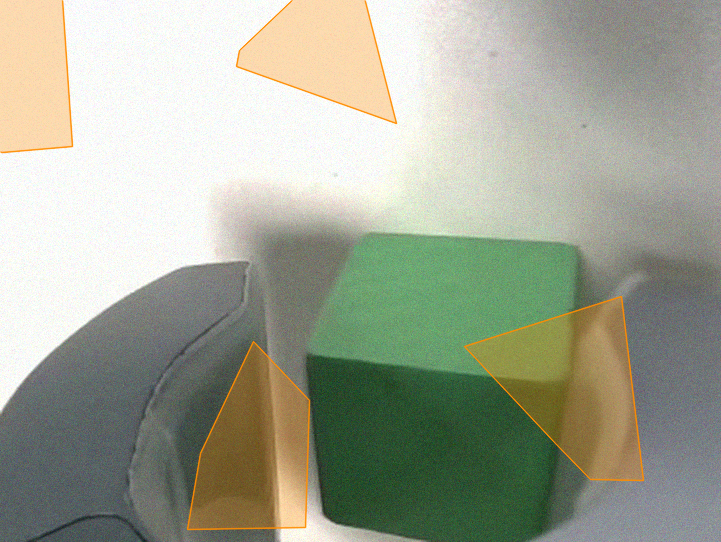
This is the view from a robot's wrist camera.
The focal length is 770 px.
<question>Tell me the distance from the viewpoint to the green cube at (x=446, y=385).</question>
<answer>11.3 cm.</answer>
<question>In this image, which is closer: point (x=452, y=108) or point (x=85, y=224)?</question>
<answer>Point (x=452, y=108).</answer>
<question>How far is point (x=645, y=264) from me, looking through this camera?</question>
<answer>14.3 cm.</answer>
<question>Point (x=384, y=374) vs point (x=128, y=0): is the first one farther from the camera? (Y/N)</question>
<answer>N.</answer>
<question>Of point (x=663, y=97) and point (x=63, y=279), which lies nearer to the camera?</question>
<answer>Point (x=663, y=97).</answer>
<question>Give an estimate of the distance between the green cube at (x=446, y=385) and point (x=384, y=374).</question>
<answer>0.9 cm.</answer>
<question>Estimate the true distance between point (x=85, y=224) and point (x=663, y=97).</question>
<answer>11.7 cm.</answer>
